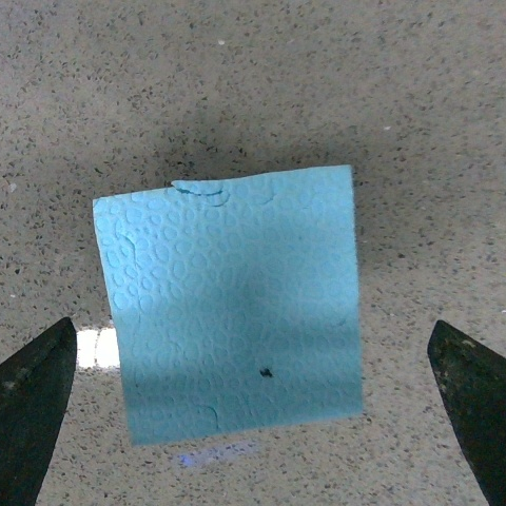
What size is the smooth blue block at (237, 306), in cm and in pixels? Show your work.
Physical span ≈ 5.9 cm
Endpoints: (220, 180), (254, 427)
Span in pixels = sqrt((254 - 220)^2 + (427 - 180)^2) = 249 px
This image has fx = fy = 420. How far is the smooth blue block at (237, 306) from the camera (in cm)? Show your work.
Distance = focal length * physical span / span in pixels = 420 * 5.9 / 249 = 10.0 cm
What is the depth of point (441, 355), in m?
0.10
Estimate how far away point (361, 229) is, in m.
0.22
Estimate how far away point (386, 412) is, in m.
0.23
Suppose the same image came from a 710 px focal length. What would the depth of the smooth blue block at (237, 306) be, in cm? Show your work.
Distance = focal length * physical span / span in pixels = 710 * 5.9 / 249 = 16.8 cm
